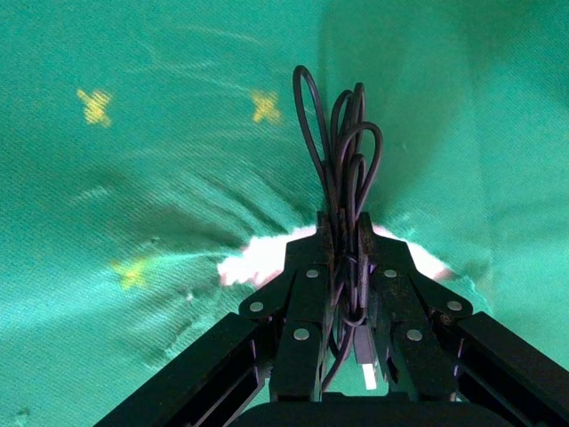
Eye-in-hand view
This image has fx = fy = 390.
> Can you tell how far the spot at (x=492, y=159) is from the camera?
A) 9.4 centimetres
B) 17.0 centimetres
B)
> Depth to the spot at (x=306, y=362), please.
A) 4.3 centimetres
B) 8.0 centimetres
B)
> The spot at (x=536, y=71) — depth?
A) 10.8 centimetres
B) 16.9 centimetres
B)
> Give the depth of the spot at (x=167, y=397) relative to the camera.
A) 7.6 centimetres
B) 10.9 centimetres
A)
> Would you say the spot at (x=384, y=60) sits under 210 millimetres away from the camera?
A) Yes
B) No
A)
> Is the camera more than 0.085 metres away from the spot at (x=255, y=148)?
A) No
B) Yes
B)
